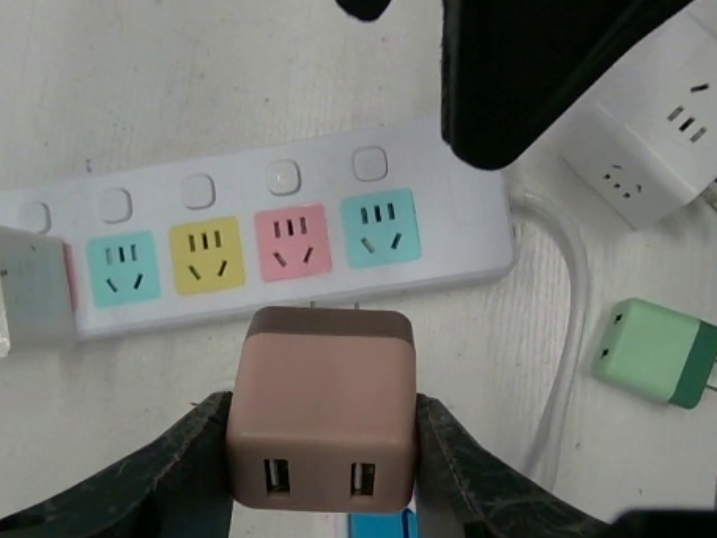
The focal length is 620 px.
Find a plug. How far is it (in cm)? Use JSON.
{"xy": [323, 403], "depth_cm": 13.0}
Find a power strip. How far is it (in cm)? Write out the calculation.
Pixel: (355, 216)
Edge pixels: (193, 160), (218, 318)
Span in the image = √((218 - 193)² + (318 - 160)²) = 160 px
True span ≈ 7.6 cm
Depth = focal length · true span / span in the image = 620 · 7.6 / 160 = 29.4 cm
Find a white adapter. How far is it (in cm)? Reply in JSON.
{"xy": [661, 130], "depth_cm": 25.3}
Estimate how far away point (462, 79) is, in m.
0.097
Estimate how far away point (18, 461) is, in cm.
33.1
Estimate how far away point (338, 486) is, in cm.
13.2
